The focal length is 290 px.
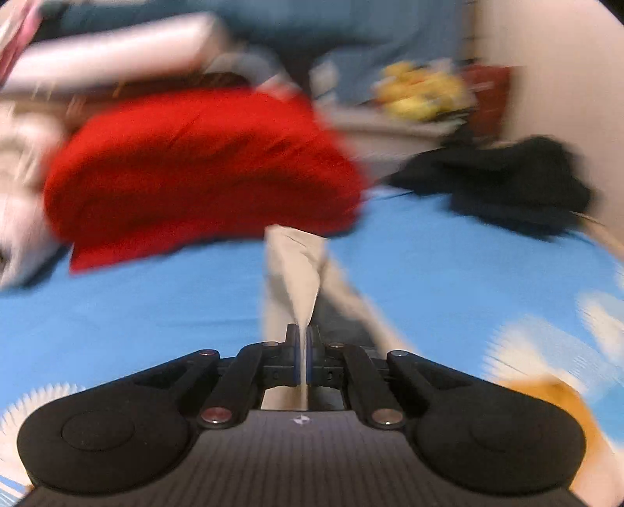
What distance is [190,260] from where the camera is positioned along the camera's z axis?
0.44 m

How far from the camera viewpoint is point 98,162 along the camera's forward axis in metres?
0.31

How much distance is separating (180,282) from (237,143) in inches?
8.42

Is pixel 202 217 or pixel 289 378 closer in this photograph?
pixel 289 378

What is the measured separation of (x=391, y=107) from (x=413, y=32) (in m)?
0.89

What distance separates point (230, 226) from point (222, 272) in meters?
0.08

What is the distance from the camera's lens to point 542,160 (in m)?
0.56

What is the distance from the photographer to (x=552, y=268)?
1.451ft

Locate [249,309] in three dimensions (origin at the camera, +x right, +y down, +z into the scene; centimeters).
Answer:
(-7.0, 6.1, 36.2)

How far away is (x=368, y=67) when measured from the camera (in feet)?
4.47

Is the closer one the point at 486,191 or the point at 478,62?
the point at 486,191

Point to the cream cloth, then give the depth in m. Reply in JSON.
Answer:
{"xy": [300, 269], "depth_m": 0.168}

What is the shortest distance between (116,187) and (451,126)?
1.14 meters

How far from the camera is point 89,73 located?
0.32 meters

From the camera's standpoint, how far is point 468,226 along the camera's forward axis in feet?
1.85

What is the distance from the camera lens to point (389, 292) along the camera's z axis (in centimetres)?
39.2

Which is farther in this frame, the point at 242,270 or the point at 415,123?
the point at 415,123

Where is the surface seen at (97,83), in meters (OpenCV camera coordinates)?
(-0.360, -0.309, 0.335)
